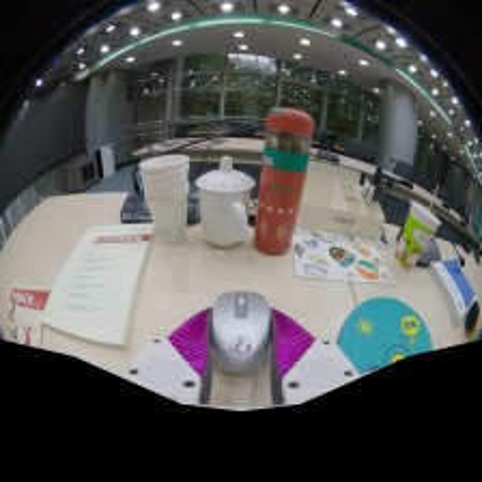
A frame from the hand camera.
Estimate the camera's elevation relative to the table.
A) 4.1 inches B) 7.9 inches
B)
